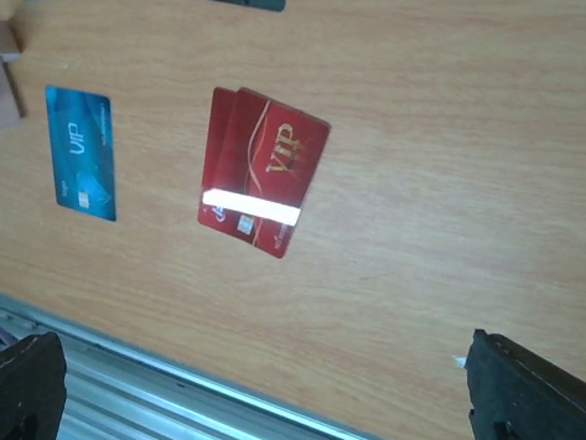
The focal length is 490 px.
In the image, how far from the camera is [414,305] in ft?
0.87

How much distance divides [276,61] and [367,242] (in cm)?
10.4

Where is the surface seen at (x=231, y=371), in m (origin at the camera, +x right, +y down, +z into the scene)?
(-0.042, 0.102, 0.335)

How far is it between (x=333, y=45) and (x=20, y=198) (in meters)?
0.26

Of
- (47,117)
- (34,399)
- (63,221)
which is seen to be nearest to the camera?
(34,399)

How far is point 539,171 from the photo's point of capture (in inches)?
8.56

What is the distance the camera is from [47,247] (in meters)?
0.36

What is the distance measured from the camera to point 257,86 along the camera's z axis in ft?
0.81

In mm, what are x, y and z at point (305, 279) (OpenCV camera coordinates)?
(7, 34, 283)

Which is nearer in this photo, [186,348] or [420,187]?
[420,187]

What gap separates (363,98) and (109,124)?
159 mm

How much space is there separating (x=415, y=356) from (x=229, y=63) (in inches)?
7.37

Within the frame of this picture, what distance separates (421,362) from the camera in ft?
0.91

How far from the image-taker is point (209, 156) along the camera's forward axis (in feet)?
0.90

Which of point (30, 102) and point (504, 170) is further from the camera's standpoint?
point (30, 102)

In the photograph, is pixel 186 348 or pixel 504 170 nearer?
pixel 504 170

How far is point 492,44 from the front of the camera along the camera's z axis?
0.669 feet

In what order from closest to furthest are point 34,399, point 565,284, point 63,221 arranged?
1. point 34,399
2. point 565,284
3. point 63,221

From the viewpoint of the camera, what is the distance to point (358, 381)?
29.8 cm

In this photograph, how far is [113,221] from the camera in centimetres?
32.2

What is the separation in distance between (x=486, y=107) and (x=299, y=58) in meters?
0.09

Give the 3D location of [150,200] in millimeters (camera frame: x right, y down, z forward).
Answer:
(-90, -13, 303)

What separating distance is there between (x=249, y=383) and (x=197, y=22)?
0.756 feet
